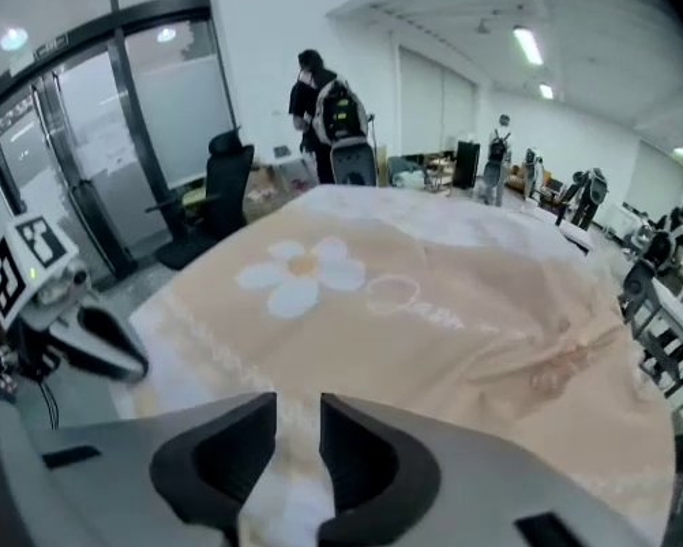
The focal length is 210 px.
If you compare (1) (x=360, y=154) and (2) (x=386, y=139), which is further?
(2) (x=386, y=139)

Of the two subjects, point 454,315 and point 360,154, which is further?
point 360,154

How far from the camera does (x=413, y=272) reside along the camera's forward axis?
0.288 metres

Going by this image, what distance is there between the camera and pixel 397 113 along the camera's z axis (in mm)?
2836

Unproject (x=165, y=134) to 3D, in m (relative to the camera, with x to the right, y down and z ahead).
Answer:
(-1.697, -1.508, 1.430)

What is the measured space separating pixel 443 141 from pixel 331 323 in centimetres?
546.9

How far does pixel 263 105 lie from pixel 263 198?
3.489ft

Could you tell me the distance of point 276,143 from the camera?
1.971m

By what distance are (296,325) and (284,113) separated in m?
2.473

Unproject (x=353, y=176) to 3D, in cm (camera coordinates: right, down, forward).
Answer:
(10.2, -69.3, 143.7)

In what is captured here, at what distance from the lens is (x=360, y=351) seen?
0.644 feet

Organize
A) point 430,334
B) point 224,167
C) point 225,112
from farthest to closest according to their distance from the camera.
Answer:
point 225,112 > point 224,167 > point 430,334

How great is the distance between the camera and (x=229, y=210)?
1.194m

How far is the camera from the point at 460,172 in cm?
451.4

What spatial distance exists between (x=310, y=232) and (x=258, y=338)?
22.9 centimetres

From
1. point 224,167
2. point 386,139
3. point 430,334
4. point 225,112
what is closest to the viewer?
point 430,334

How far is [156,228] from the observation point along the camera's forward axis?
175.7cm

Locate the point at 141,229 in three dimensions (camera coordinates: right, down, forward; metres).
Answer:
(-2.211, -0.568, 1.641)

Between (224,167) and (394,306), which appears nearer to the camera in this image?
(394,306)

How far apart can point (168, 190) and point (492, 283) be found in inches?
104.88

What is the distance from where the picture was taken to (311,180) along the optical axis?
2028 mm

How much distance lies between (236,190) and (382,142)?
2.570m

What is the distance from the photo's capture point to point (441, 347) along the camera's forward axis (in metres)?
0.197
